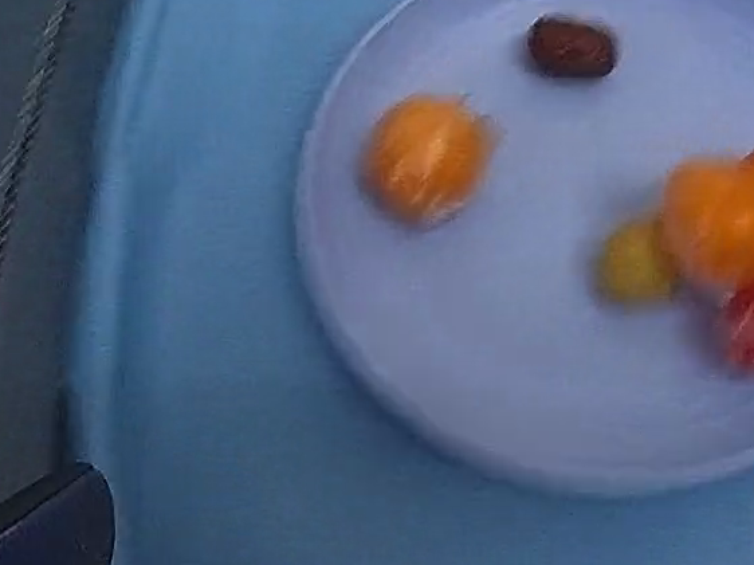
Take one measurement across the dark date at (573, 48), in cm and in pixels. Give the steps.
Actual size ~ 3.2 cm
Edge pixels: (526, 48), (617, 48)
Size in pixels = 617 - 526 = 91 px
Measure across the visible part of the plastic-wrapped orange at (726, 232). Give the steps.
Actual size ~ 3.8 cm
Edge pixels: (726, 159), (726, 290)
Size in pixels = 290 - 159 = 131 px
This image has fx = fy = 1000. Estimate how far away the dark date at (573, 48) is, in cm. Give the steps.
Depth = focal length * actual size / size in pixels = 1000 * 3.2 / 91 = 35.2 cm
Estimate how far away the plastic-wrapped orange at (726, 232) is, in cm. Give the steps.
Depth = focal length * actual size / size in pixels = 1000 * 3.8 / 131 = 29.0 cm
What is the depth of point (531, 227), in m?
0.33
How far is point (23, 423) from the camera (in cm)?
28.3
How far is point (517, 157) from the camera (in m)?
0.34
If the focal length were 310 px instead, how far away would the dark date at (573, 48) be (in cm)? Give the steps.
Depth = focal length * actual size / size in pixels = 310 * 3.2 / 91 = 10.9 cm
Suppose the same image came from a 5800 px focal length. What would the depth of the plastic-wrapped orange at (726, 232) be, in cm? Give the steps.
Depth = focal length * actual size / size in pixels = 5800 * 3.8 / 131 = 168.2 cm
